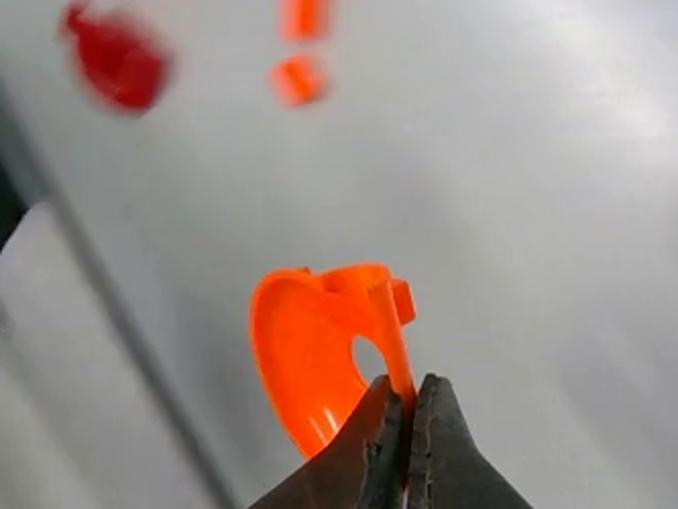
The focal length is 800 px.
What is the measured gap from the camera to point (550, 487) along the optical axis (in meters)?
0.27

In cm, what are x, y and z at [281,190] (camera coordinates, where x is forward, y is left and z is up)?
(32.9, 2.2, 2.6)

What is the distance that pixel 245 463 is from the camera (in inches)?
15.01

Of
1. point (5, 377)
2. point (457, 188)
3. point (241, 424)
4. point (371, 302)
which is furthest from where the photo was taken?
point (5, 377)

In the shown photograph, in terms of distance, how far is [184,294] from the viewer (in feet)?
1.27

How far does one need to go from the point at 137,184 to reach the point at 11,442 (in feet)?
0.87

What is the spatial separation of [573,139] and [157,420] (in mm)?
268

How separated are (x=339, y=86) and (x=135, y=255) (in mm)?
159

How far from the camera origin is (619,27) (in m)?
0.22

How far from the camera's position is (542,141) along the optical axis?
0.25 meters

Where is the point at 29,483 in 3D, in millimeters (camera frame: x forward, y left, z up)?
(557, 206, -155)

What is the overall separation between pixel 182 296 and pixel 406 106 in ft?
0.53

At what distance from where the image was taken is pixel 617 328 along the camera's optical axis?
24.1cm

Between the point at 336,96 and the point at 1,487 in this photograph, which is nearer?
the point at 336,96

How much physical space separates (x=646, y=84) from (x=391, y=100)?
0.304 feet

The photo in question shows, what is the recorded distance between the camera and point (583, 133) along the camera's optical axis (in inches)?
9.35

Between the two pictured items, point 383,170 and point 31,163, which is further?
point 31,163

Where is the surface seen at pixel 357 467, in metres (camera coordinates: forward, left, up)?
(0.097, -0.002, -0.026)

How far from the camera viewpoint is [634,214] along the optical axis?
9.09 inches

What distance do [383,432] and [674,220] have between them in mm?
148

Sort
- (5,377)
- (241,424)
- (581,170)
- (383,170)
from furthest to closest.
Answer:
(5,377)
(241,424)
(383,170)
(581,170)

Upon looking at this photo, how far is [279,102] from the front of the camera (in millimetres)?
320

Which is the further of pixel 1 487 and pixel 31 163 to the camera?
pixel 1 487
